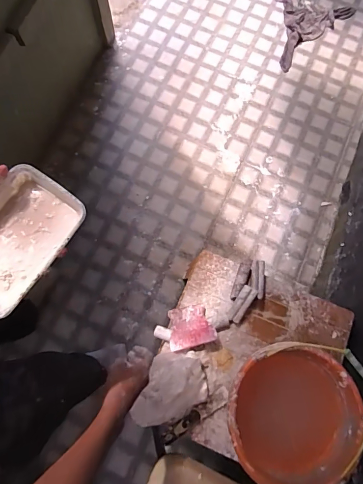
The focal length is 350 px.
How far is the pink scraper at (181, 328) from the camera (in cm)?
90.6
